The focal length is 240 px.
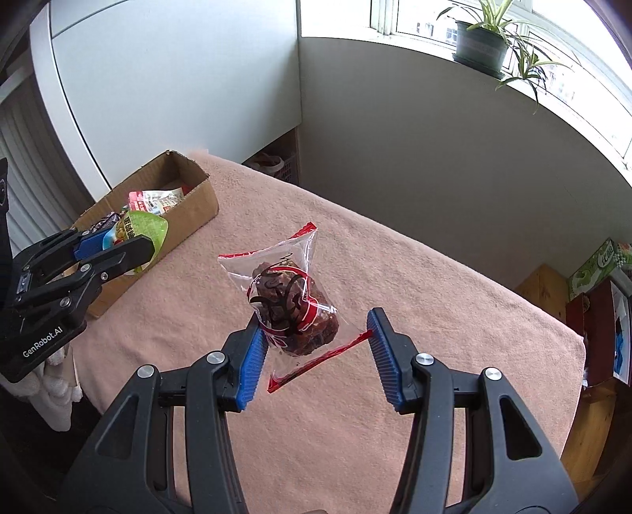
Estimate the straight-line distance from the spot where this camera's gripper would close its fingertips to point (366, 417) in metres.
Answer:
0.135

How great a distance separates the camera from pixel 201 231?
315 mm

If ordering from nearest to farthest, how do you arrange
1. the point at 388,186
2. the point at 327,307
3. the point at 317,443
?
the point at 327,307 → the point at 317,443 → the point at 388,186

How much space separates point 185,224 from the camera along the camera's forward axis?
293 millimetres

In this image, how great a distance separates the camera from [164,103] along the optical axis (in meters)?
0.348

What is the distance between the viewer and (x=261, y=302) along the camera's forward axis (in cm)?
9.9

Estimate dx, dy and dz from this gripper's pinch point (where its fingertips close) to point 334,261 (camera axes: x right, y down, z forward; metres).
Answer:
(0.019, -0.022, 0.152)

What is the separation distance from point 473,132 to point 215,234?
621mm

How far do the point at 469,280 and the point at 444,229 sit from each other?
54.4 cm

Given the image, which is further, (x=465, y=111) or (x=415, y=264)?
(x=465, y=111)

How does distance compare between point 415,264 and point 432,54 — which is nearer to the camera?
point 415,264

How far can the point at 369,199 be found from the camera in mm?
846

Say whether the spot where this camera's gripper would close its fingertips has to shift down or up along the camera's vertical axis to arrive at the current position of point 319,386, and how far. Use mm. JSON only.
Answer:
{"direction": "down", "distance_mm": 91}

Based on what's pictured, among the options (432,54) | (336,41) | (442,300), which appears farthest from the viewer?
(336,41)

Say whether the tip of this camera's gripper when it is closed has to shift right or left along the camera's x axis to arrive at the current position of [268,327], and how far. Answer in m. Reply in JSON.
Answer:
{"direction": "left", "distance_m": 0.022}

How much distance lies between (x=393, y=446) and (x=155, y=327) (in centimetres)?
28.0

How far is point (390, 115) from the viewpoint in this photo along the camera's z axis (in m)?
0.578

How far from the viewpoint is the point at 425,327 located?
0.756 ft

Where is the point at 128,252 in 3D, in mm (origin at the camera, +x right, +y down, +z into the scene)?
(-111, 2, 112)

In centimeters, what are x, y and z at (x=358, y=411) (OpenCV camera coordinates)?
(3.8, 14.9, 18.4)

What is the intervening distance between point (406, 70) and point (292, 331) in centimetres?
64.5

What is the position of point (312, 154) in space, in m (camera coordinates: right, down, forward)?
(-0.018, -0.346, 0.842)

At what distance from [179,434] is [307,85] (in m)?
0.855

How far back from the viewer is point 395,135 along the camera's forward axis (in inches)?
24.09

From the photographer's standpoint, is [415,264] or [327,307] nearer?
[327,307]

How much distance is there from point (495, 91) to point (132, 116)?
77.0cm

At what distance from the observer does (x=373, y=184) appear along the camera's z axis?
2.600 ft
